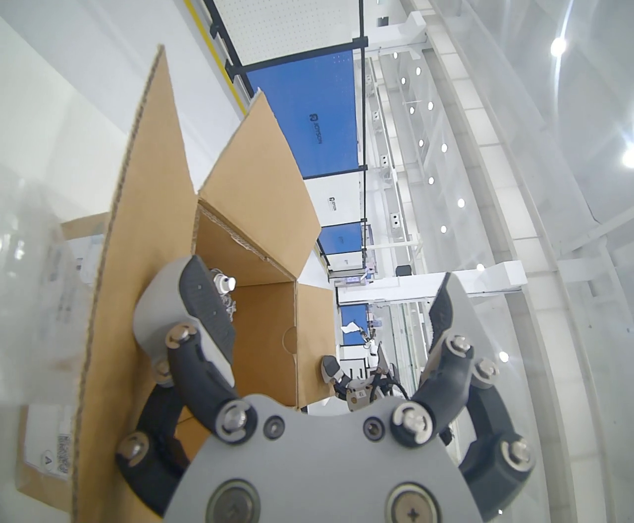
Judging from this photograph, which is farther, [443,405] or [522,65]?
[522,65]

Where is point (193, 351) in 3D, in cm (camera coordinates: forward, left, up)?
(7.3, 4.1, -2.9)

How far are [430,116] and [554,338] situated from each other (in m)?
5.873

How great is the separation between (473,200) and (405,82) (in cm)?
430.5

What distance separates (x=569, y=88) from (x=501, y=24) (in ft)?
6.745

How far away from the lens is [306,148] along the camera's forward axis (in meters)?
2.729

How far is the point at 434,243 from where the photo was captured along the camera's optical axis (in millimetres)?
6388

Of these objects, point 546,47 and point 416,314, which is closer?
point 546,47

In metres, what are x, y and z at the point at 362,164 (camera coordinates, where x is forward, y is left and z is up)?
(3.011, -0.486, 1.234)

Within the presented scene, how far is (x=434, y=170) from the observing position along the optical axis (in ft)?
21.011

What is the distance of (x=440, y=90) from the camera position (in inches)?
223.96

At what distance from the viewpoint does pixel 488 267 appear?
16.497 feet

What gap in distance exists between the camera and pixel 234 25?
164.1cm

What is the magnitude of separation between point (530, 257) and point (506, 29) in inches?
170.97

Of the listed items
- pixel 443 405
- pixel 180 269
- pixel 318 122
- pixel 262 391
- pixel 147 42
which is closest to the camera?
pixel 443 405

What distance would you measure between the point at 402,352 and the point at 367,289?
2.082m

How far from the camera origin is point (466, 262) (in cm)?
552.4

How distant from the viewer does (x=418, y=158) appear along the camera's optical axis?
677.9 centimetres

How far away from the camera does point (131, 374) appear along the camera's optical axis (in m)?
0.080

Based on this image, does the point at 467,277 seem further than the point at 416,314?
No

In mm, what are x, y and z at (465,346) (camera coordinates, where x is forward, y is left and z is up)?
(77, -47, -29)

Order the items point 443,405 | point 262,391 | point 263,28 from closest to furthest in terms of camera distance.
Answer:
1. point 443,405
2. point 262,391
3. point 263,28

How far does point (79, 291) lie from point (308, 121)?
2676 millimetres
